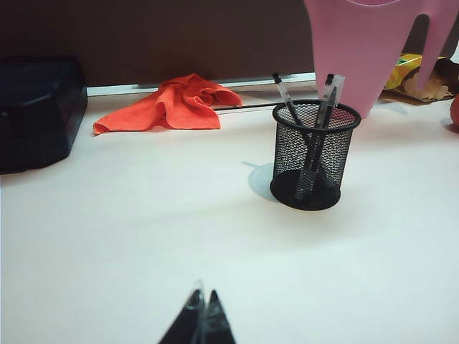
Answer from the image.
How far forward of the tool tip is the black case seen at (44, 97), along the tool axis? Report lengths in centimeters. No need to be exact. 33 cm.
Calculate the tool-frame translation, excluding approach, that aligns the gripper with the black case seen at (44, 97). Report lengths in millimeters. Go 232 mm to the left and 35 mm down.
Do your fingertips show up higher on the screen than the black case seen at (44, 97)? No.
